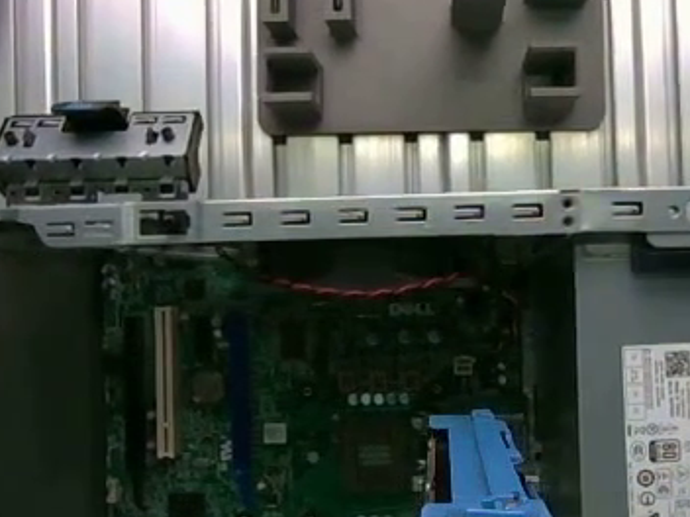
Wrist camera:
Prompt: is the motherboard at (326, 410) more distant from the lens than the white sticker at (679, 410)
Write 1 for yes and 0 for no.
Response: 1

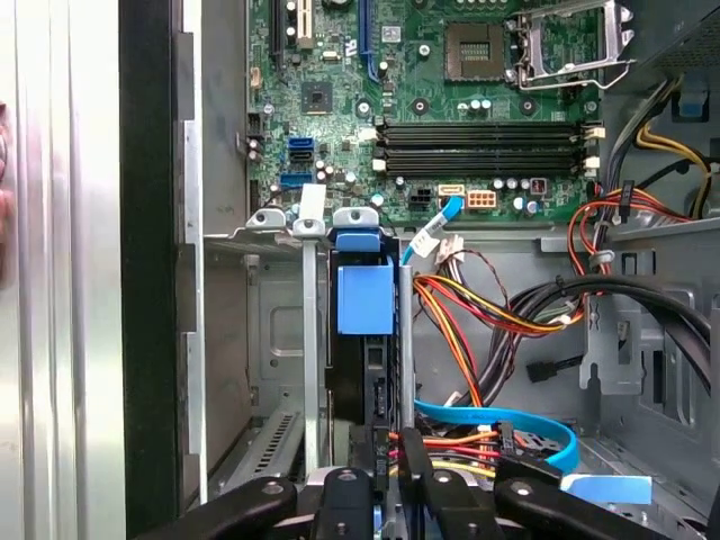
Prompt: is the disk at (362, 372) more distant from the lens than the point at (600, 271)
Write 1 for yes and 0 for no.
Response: 0

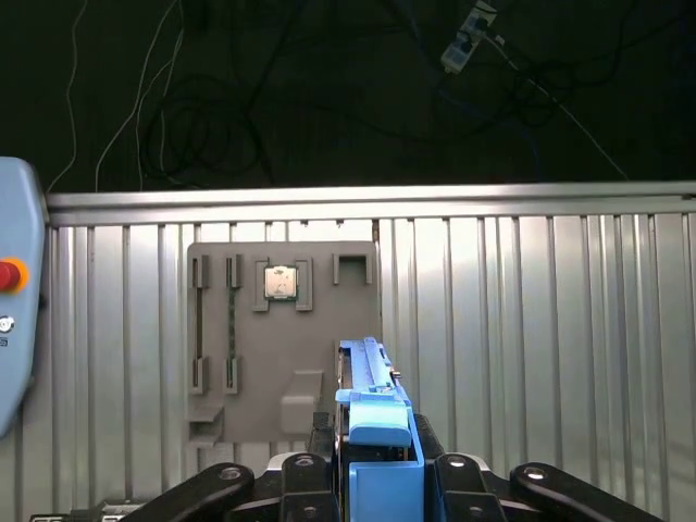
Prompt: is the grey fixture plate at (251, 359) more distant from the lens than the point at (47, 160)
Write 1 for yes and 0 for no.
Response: 0

